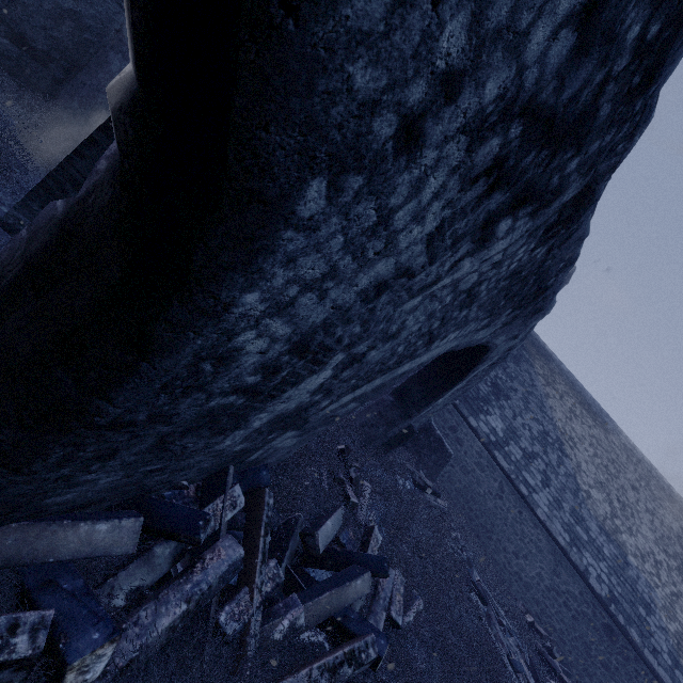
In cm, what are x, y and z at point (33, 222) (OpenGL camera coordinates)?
(-130, 50, -145)

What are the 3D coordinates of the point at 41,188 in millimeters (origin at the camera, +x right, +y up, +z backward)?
(-2835, 1445, -3223)

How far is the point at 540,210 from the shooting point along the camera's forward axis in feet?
6.61

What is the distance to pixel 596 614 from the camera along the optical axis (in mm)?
12125

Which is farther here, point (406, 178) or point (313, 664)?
point (313, 664)

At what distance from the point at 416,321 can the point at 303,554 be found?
120 inches

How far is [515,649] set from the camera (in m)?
8.87

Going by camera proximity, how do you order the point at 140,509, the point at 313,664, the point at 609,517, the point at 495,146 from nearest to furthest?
the point at 495,146 → the point at 140,509 → the point at 313,664 → the point at 609,517

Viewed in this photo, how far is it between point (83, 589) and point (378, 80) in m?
2.50

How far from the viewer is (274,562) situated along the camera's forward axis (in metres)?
3.08

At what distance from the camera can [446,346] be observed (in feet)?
12.8

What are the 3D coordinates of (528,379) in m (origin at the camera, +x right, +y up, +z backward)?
(9.47, -1.92, -17.27)

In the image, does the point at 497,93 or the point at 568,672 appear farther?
the point at 568,672

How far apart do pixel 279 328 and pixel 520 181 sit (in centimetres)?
134

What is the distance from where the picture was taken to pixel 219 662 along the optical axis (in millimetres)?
2131

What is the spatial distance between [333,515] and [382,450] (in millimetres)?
4653

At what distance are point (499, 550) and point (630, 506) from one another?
696 centimetres

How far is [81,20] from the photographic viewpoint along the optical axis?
15.6 feet

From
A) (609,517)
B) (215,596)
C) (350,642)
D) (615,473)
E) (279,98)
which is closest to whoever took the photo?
(279,98)

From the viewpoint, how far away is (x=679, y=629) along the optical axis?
12.6 metres

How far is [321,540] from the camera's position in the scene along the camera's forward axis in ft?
12.2

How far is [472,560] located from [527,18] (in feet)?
47.0

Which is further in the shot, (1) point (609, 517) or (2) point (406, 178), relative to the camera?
(1) point (609, 517)
